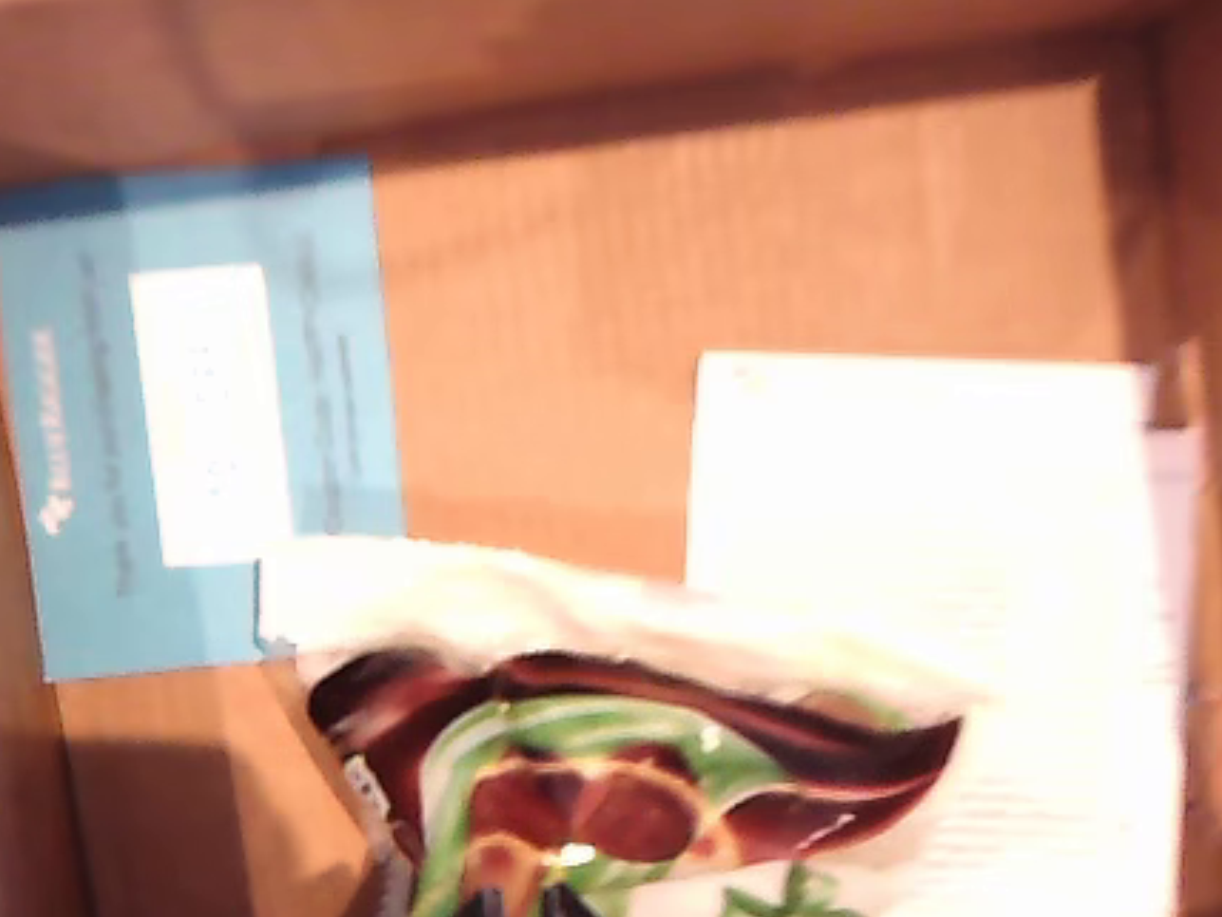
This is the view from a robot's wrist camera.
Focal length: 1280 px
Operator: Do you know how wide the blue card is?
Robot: The blue card is roughly 2.5 in across.
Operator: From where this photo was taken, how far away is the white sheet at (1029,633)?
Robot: The distance between the lens and the white sheet is 8.9 in.
